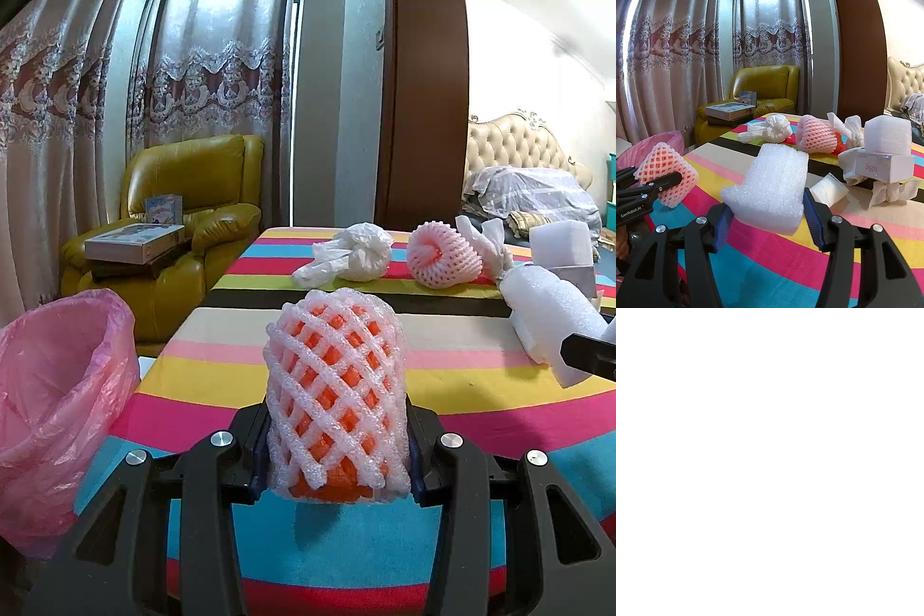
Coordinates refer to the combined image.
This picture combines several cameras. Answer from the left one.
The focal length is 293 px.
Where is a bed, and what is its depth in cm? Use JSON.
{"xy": [533, 189], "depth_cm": 147.3}
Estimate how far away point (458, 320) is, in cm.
28.3
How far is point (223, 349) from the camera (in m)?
0.231
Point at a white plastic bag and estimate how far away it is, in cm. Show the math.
Position in the image: (349, 258)
Endpoints: (338, 231), (346, 279)
Size in pixels = √((346 − 338)² + (279 − 231)²) = 49 px
Actual size ≈ 5.9 cm
Depth = focal length × actual size / size in pixels = 293 × 5.9 / 49 = 35.3 cm
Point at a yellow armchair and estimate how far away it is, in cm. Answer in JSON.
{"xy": [223, 228], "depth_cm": 91.3}
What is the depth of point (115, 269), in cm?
80.9
